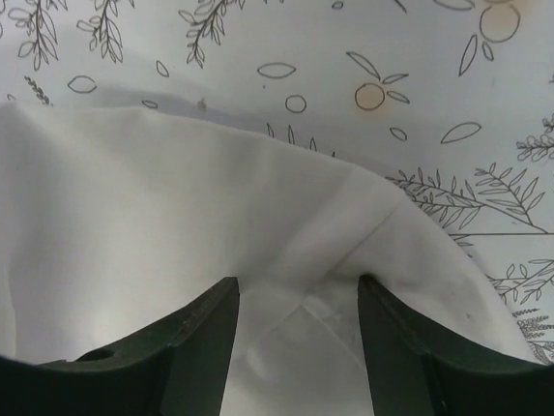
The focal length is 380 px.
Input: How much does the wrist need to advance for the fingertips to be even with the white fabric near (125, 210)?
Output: Something like 2.0 cm.
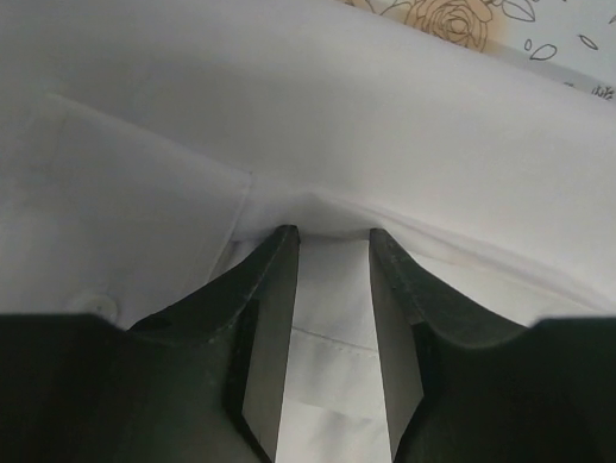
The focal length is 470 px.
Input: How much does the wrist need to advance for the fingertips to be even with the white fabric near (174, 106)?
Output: Something like 1.3 cm.
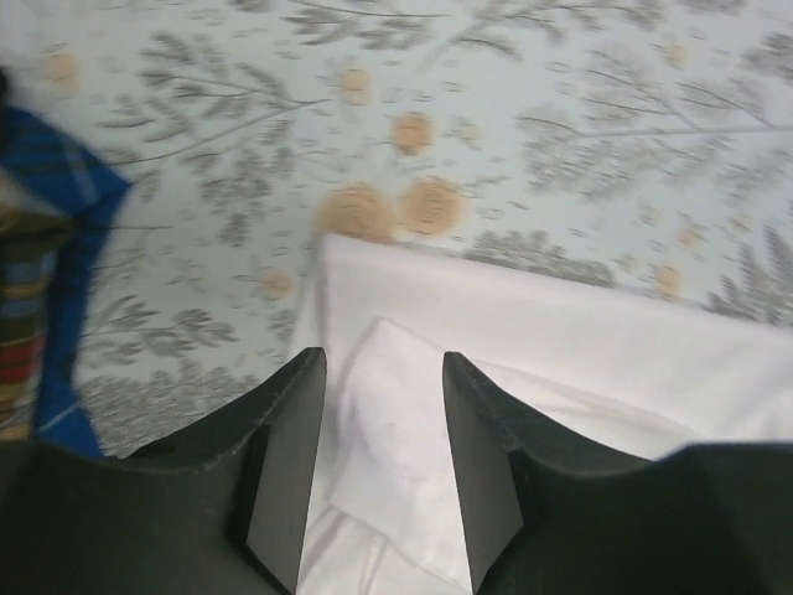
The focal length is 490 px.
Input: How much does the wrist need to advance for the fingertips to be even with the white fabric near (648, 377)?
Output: Something like 6.0 cm.
